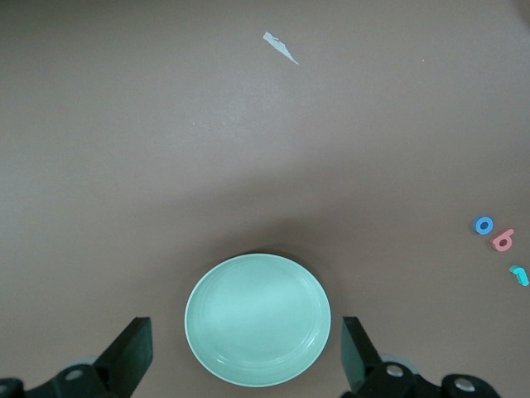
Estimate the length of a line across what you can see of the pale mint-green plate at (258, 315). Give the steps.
True size ≈ 19.6 cm
Edge pixels: (185, 320), (330, 320)
Size in the image = 330 - 185 = 145 px
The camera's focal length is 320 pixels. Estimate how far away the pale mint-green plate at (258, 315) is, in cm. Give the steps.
Depth = focal length · true size / size in the image = 320 · 19.6 / 145 = 43.3 cm
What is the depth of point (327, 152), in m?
0.419
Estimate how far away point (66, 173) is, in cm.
41.1
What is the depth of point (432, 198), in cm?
43.6
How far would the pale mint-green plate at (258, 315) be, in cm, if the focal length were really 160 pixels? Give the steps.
Depth = focal length · true size / size in the image = 160 · 19.6 / 145 = 21.6 cm
